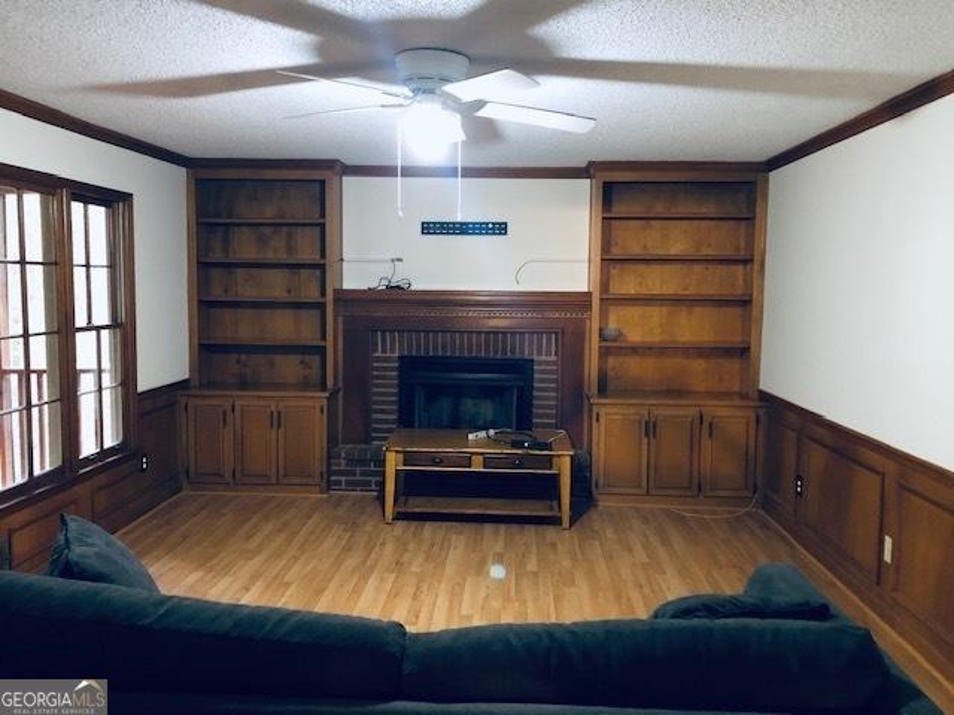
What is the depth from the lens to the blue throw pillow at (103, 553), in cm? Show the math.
Opposite edges: (46, 568), (160, 589)
Physical size across the view: about 28.9 cm
Apparent size = sqrt((160 - 46)^2 + (589 - 568)^2) = 116 px
Focal length: about 750 px
Distance from the camera = focal length * physical size / apparent size = 750 * 28.9 / 116 = 186.9 cm
